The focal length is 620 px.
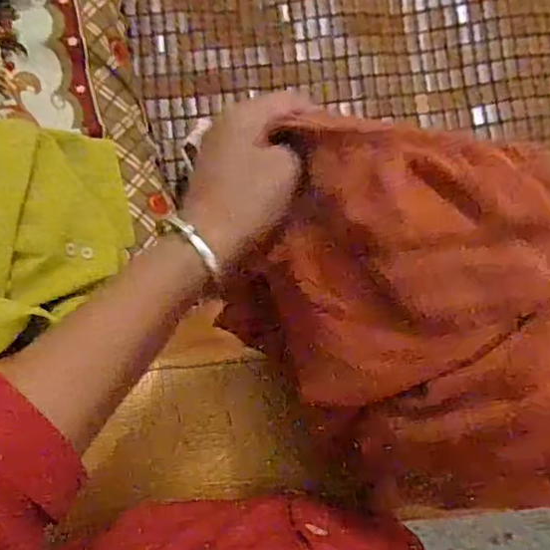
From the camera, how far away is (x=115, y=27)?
75.6 cm

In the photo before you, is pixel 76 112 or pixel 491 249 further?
pixel 76 112

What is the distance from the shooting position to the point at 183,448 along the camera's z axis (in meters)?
0.467

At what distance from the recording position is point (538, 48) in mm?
942

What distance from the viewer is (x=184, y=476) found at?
0.461 m

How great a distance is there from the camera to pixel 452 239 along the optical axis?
284mm

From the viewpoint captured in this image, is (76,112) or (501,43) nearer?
(76,112)

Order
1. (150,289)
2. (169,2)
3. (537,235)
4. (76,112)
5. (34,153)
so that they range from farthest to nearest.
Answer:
1. (169,2)
2. (76,112)
3. (34,153)
4. (150,289)
5. (537,235)

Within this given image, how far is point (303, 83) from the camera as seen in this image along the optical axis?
0.885m

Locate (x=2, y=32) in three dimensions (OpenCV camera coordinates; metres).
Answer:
(-0.304, -0.266, 0.689)

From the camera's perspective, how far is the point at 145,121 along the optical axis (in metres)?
0.775

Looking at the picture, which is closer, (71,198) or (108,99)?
(71,198)

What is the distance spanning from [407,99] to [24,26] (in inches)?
19.38

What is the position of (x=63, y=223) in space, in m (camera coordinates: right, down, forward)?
(-0.204, -0.049, 0.581)

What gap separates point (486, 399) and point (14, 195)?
0.446 m

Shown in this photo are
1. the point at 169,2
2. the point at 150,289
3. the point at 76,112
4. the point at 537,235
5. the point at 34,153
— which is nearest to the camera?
the point at 537,235

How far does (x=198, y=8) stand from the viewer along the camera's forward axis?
0.888 meters

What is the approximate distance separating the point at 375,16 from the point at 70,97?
1.439 feet

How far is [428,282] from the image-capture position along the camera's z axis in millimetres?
287

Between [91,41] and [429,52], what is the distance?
0.459 metres

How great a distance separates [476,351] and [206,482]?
26.1cm

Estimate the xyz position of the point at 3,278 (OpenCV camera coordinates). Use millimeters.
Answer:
(-246, 2, 533)

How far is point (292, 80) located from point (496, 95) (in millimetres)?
269
